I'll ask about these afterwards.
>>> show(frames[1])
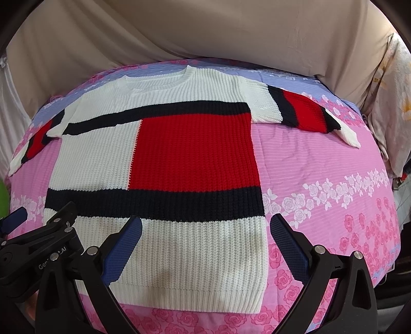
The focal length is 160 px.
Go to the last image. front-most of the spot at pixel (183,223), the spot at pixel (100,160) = spot at pixel (183,223)
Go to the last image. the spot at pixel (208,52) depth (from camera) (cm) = 44.2
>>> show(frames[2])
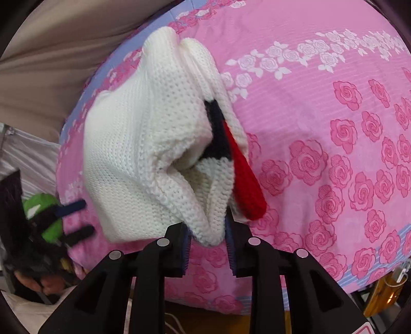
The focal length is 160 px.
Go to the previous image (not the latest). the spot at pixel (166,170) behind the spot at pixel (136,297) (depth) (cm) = 9.7
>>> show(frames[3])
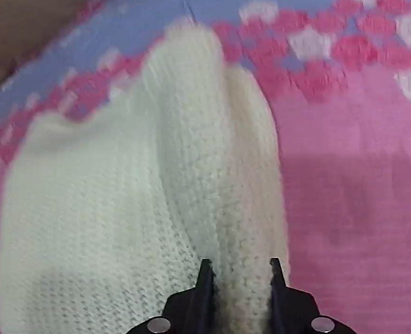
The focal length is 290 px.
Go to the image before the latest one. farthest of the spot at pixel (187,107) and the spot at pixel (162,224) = spot at pixel (162,224)
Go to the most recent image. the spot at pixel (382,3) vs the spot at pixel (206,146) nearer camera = spot at pixel (206,146)
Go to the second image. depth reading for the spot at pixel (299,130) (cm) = 12.8
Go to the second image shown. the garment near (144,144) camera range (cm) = 10.2
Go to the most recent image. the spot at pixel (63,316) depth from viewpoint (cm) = 12.3
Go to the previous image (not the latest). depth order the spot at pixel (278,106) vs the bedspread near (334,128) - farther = spot at pixel (278,106)
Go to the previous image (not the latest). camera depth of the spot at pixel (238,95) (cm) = 16.0
